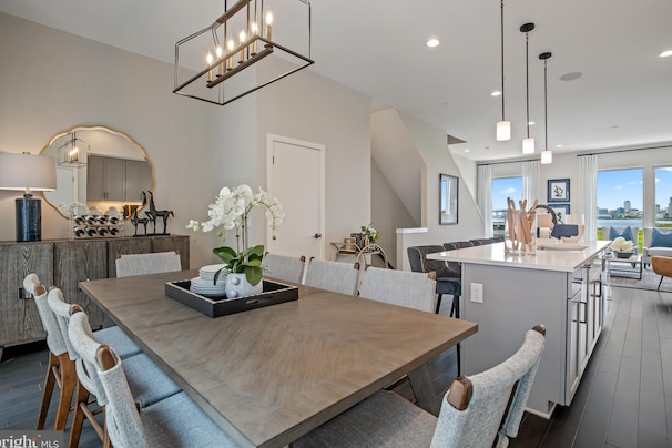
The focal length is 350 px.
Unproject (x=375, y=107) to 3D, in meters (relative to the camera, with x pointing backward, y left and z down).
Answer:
(-5.78, -0.65, -1.93)

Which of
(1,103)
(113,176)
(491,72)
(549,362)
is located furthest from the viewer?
(491,72)

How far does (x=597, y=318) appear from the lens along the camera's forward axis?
3.06 m

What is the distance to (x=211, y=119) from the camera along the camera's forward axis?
14.2 feet

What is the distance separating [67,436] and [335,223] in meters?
3.26

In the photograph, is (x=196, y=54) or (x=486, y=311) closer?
(x=486, y=311)

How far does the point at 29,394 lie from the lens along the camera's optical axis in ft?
7.83

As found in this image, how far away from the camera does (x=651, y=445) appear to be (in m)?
1.85

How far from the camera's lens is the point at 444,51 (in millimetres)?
3750

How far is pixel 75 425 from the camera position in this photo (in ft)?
5.08

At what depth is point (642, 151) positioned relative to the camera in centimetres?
854

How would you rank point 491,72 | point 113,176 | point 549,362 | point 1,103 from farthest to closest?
point 491,72 > point 113,176 > point 1,103 > point 549,362

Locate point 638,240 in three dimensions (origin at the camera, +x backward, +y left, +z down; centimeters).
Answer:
(-855, -741, 39)

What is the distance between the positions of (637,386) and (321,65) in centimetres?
414

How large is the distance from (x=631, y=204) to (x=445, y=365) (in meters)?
9.00

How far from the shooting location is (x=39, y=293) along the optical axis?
148cm

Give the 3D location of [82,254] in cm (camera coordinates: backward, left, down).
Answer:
(-312, 221, 26)

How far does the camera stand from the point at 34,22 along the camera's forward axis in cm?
316

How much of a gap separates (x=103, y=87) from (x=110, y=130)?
0.43 m

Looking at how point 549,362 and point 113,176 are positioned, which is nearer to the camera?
point 549,362

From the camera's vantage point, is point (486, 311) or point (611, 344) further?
point (611, 344)

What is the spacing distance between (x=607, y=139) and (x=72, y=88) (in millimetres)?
9807

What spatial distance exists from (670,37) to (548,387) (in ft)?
12.3
